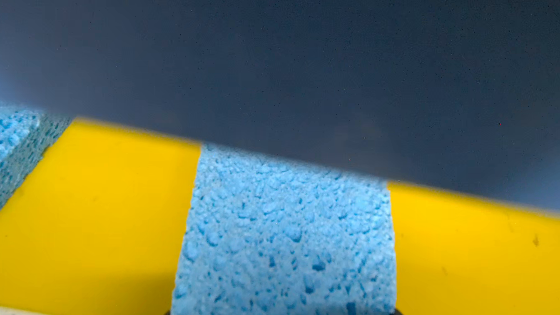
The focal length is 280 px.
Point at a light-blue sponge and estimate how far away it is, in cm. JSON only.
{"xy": [284, 237], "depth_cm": 9.6}
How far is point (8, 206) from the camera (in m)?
0.129
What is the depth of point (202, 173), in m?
0.106
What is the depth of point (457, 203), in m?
0.166
